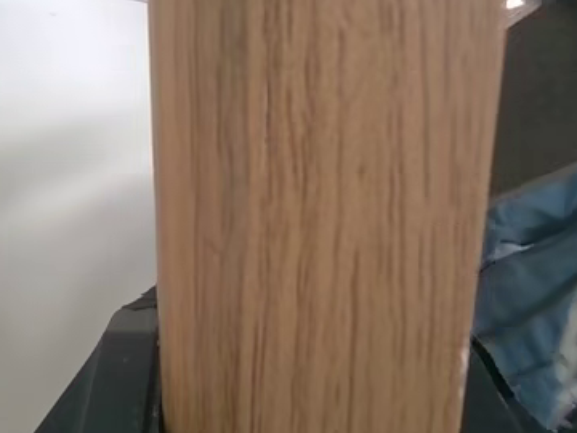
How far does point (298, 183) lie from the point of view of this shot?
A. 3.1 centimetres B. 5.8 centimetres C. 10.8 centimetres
B. 5.8 centimetres
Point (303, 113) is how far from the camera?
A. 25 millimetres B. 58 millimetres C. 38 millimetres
B. 58 millimetres
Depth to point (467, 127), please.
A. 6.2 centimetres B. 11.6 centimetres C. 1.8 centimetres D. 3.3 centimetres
A. 6.2 centimetres
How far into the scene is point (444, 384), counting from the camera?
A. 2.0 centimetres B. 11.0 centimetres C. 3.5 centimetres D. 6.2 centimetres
D. 6.2 centimetres
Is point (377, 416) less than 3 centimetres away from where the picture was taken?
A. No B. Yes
A. No
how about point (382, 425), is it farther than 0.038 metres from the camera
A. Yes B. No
A. Yes
